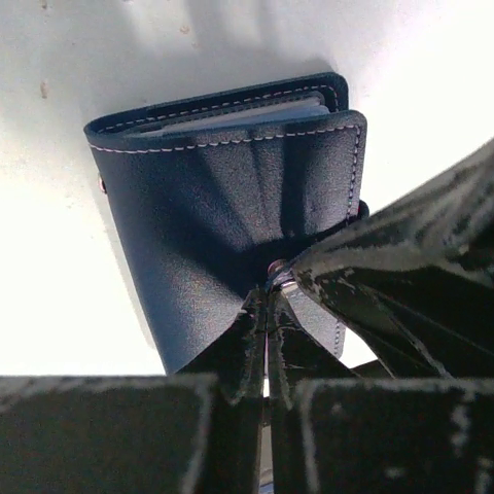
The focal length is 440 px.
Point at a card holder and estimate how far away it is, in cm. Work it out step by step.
Location: (228, 195)
Opposite edges: (123, 248), (362, 172)
Span in pixels = √((362 − 123)² + (248 − 172)²) = 251 px
True span ≈ 7.5 cm
Depth = focal length × true span ÷ span in pixels = 440 × 7.5 ÷ 251 = 13.1 cm
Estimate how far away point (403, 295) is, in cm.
9.6
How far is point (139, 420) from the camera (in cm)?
3.2
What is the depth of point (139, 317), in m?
0.167
